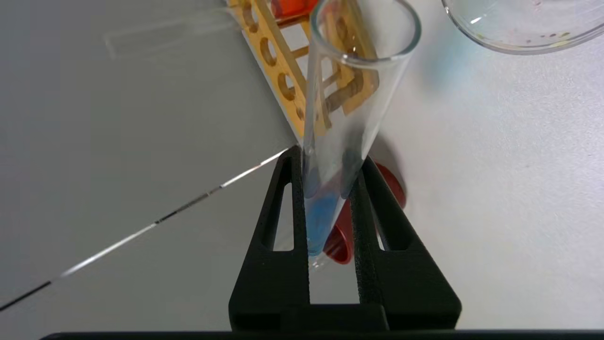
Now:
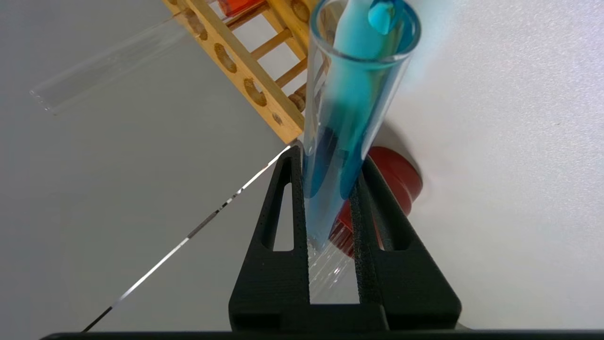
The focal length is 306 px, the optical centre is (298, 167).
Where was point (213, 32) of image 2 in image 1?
[264, 27]
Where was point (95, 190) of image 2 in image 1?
[99, 146]
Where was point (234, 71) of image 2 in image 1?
[272, 64]
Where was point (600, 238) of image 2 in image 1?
[543, 271]
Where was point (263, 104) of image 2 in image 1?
[290, 98]
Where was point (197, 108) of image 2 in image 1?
[213, 93]
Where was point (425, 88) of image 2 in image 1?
[427, 117]
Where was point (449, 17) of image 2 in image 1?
[460, 63]
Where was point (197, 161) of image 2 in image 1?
[202, 142]
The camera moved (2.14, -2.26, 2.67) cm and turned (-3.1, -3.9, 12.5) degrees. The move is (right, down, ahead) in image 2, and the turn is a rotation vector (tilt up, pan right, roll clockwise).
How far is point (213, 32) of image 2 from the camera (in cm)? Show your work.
In image 1: (264, 27)
Lens distortion: small
Without the rotation = (264, 27) rotated by (3.1, 3.9, -12.5) degrees = (252, 17)
Shift in x = 252 - 213 = 39 px
Pixels from centre = 252 - 298 = -46 px
Depth = (focal length × move right - pixels from centre × move ahead) / shift = (306 × 2.14 - (-46) × 2.67) / 39 = (654.84 - (-122.82)) / 39 = 777.66 / 39 = 19.9 cm
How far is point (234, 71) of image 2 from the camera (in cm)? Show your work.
In image 1: (272, 64)
Lens distortion: small
Without the rotation = (272, 64) rotated by (3.1, 3.9, -12.5) degrees = (269, 52)
Shift in x = 269 - 234 = 35 px
Pixels from centre = 269 - 298 = -29 px
Depth = (focal length × move right - pixels from centre × move ahead) / shift = (306 × 2.14 - (-29) × 2.67) / 35 = (654.84 - (-77.43)) / 35 = 732.27 / 35 = 20.9 cm
